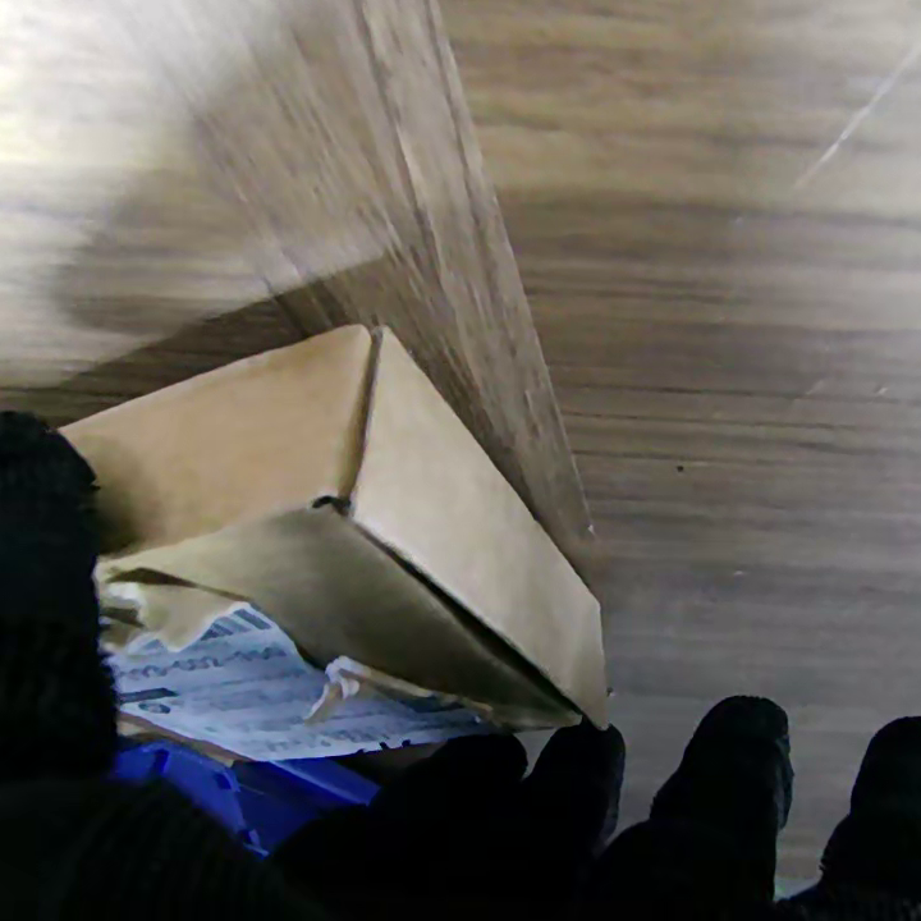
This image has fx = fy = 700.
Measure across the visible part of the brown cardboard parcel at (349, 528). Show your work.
Real size ~ 4.7 cm
Endpoints: (308, 656), (407, 353)
Apparent size = sqrt((407 - 308)**2 + (656 - 353)**2) = 319 px
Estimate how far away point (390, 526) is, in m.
0.085
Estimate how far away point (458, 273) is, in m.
0.104
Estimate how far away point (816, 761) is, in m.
0.244
